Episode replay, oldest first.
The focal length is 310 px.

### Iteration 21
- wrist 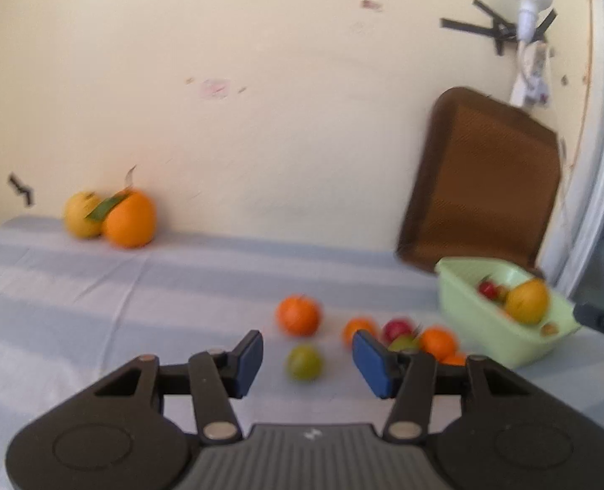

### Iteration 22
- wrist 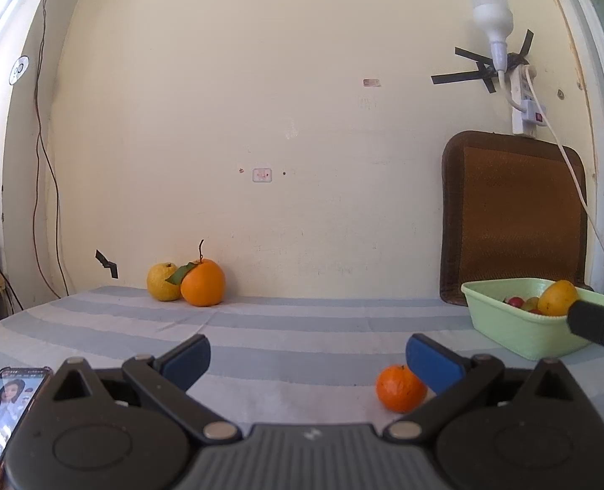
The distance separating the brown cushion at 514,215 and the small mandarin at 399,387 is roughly 47.2 cm.
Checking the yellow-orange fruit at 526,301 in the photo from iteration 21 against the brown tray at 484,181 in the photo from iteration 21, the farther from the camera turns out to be the brown tray.
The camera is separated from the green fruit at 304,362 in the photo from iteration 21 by 21.6 cm.
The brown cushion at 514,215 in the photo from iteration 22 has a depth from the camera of 49.1 cm.
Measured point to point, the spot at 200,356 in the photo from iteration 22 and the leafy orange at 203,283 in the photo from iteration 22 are 37.5 cm apart.
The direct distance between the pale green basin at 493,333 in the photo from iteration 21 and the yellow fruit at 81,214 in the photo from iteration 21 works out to 51.4 cm.
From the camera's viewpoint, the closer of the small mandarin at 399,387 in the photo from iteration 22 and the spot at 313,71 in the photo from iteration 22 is the small mandarin at 399,387 in the photo from iteration 22.
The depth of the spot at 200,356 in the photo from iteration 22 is 12.7 cm.
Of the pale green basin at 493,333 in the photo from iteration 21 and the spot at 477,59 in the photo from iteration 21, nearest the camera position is the pale green basin at 493,333 in the photo from iteration 21.
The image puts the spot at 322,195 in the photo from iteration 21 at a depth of 48.0 cm.
